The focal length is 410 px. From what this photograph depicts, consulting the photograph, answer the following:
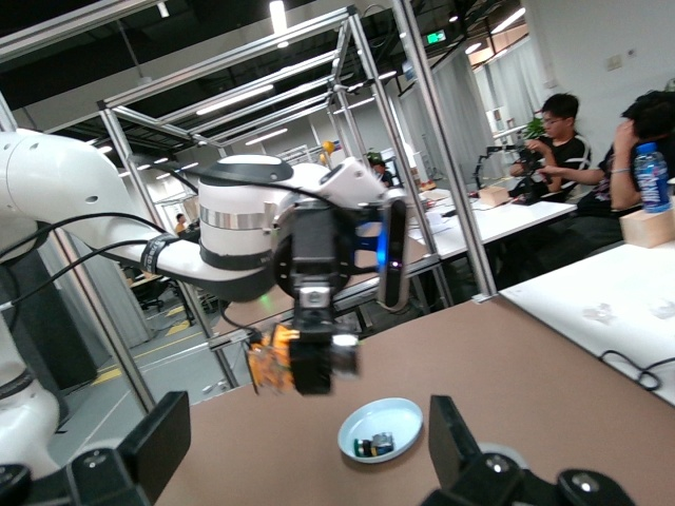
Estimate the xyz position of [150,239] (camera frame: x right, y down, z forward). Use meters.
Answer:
(-0.253, -0.020, 0.541)

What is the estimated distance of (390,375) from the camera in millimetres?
1084

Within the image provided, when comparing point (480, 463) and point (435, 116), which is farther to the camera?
point (435, 116)

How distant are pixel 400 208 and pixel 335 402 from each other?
74.7 cm

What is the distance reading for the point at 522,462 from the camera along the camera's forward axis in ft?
2.175

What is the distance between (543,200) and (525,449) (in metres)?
2.104

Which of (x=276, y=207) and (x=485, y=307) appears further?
(x=485, y=307)

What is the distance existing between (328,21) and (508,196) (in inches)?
64.59

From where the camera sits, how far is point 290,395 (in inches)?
45.83

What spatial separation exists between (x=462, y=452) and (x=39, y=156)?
564 mm

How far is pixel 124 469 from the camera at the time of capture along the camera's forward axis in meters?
0.107

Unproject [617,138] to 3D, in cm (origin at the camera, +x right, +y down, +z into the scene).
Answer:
(136.7, -57.3, 199.2)

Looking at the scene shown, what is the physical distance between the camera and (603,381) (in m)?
0.787

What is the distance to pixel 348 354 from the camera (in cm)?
42.3

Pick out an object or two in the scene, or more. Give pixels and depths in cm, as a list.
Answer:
- switch [374, 445]: 80.8 cm

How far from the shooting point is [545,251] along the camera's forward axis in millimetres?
2272

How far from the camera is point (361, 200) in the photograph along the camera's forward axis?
48.7 cm
